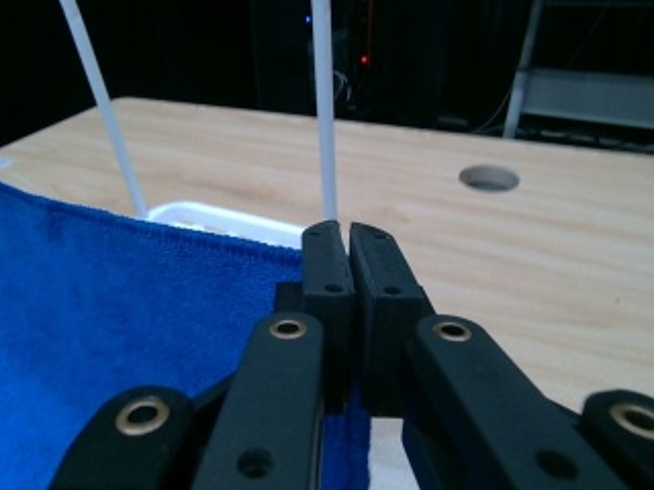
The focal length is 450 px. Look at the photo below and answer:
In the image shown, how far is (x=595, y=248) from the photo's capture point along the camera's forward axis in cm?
30.4

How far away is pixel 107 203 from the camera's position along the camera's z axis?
39.8 centimetres

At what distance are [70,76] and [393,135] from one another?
1189 millimetres

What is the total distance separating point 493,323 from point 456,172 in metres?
0.183

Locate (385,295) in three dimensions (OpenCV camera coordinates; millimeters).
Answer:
(10, 9, 77)

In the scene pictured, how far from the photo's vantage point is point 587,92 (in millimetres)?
1384

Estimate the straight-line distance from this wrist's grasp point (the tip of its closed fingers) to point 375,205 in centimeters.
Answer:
25.8

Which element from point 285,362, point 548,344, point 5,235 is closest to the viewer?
point 285,362

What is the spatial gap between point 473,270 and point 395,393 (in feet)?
0.747

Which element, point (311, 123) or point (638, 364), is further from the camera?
point (311, 123)

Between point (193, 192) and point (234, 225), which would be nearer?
point (234, 225)

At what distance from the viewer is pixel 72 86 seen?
126.3 centimetres

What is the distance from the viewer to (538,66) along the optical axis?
1432 mm

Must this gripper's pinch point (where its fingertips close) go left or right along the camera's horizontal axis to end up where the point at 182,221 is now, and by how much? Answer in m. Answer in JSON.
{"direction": "left", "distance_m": 0.115}

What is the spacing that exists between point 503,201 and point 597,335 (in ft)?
0.466

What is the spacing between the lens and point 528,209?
34.6 centimetres

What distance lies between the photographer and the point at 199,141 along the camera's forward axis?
499mm

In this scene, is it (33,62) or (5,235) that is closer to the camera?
(5,235)

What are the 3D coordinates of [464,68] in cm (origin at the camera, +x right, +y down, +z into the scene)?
(56.4, -72.5, 183.9)

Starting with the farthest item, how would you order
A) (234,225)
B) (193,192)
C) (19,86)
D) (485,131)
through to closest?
1. (485,131)
2. (19,86)
3. (193,192)
4. (234,225)

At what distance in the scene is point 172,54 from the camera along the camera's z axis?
140.9 cm

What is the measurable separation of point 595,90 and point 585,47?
0.334 metres

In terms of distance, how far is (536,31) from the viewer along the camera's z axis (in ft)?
4.401

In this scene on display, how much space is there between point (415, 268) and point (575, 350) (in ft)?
0.332

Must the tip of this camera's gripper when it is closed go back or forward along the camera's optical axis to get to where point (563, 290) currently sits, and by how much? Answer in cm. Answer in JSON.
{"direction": "forward", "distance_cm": 16.0}

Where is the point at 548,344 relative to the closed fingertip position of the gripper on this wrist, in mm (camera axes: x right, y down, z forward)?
(114, 47, 129)

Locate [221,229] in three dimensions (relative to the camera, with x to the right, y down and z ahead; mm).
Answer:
(-78, -11, 325)
